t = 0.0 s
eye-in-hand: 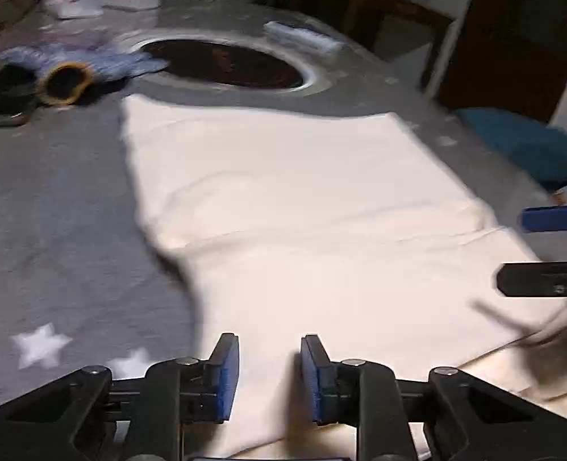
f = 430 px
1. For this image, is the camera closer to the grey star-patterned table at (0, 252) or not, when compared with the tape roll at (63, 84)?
Yes.
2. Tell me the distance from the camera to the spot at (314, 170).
32.5 cm.
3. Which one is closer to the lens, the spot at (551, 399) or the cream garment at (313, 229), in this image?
The spot at (551, 399).
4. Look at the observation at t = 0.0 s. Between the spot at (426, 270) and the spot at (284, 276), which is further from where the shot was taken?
The spot at (426, 270).
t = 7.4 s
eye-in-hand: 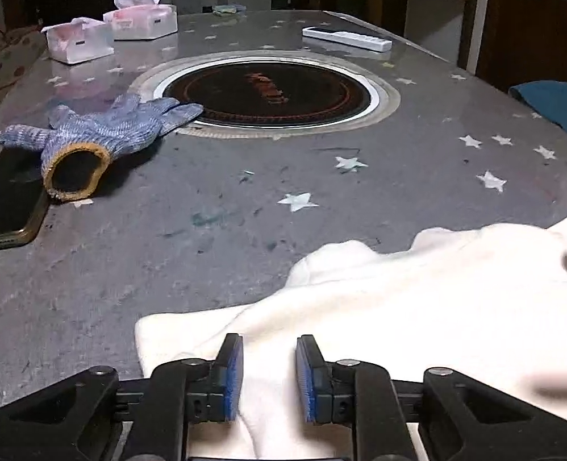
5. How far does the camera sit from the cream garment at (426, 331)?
16.1 cm.
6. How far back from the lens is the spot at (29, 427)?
6.2 cm.
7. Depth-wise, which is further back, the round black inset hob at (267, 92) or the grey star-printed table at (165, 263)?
The round black inset hob.
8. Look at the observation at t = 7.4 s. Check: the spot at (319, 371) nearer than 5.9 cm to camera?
No.
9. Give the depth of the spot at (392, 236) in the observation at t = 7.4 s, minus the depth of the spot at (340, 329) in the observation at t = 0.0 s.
6.0 cm.
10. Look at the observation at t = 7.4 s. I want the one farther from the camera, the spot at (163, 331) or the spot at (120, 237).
The spot at (120, 237).
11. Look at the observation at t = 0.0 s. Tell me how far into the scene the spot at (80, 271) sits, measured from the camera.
19.6 cm.
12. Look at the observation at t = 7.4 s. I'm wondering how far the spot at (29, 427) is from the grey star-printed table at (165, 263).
16.4 cm.
